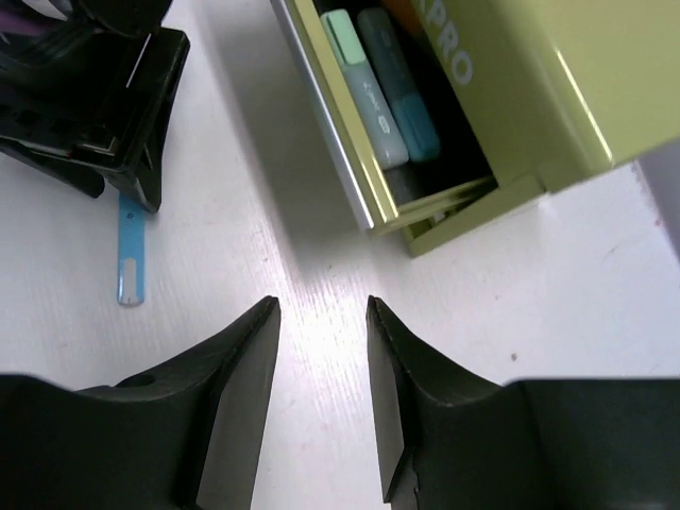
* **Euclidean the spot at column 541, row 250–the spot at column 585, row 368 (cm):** 12
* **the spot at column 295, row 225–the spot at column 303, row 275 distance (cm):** 4
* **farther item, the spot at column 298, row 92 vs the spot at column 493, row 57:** spot at column 298, row 92
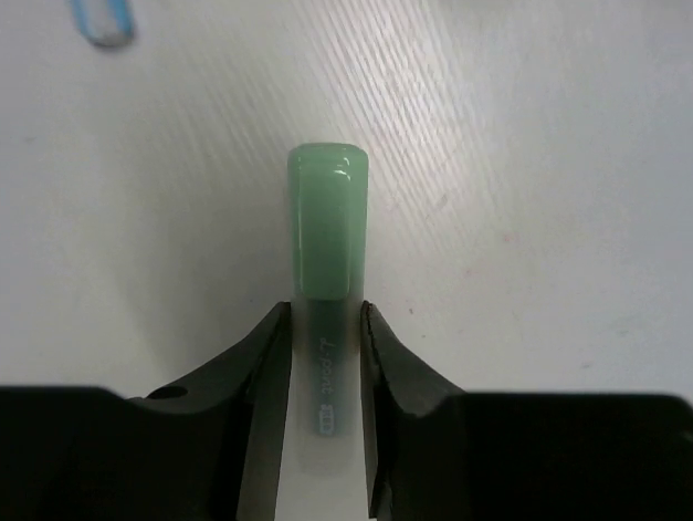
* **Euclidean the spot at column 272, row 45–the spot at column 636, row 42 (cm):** 14
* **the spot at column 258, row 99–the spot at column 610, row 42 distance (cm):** 14
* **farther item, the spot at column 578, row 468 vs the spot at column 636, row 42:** spot at column 636, row 42
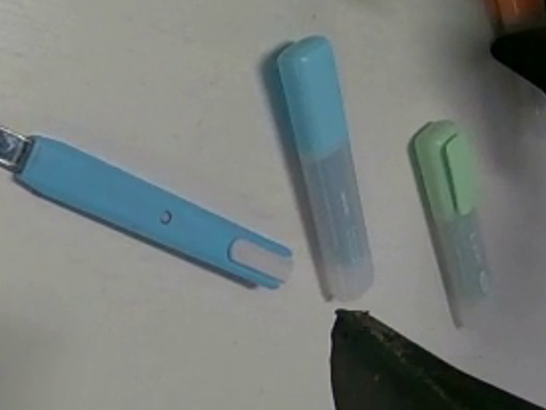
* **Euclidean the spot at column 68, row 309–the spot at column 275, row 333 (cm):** 11
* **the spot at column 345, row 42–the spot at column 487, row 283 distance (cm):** 16
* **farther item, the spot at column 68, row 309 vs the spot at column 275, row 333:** spot at column 275, row 333
